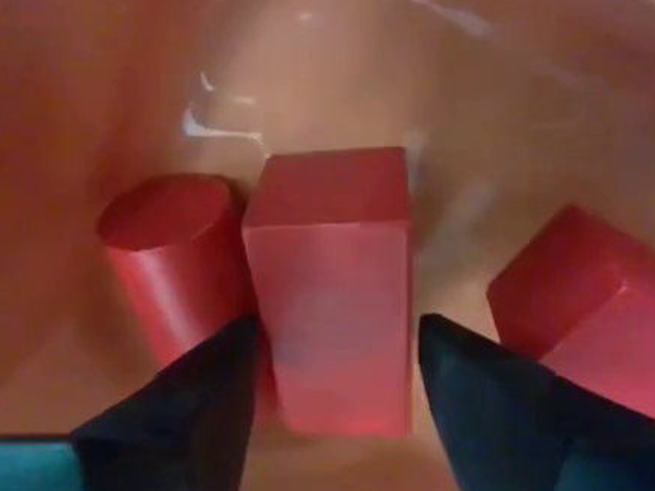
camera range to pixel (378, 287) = 94 mm.
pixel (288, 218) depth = 90 mm.
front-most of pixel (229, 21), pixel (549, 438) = Pixel (549, 438).
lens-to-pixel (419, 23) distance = 96 mm.
